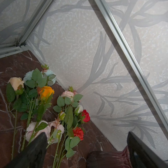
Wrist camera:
To be in line with the dark maroon vase located at (106, 159), the fingertips should slide 0.09 meters right.
Along where the gripper points, the separation between its tips and the dark maroon vase located at (106, 159) is 0.16 meters.
Aiming the end effector at the dark maroon vase located at (106, 159) requires, in the camera image, a move down.
